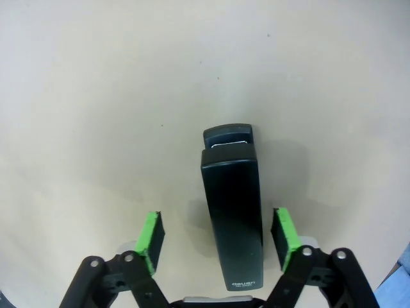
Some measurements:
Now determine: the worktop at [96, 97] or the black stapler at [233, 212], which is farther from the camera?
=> The worktop.
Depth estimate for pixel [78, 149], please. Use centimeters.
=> 17.4 cm.
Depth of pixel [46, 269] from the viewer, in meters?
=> 0.228 m.
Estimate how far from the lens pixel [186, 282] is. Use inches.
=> 7.8 in.
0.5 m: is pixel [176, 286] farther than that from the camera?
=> No.
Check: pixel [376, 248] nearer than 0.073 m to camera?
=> No.
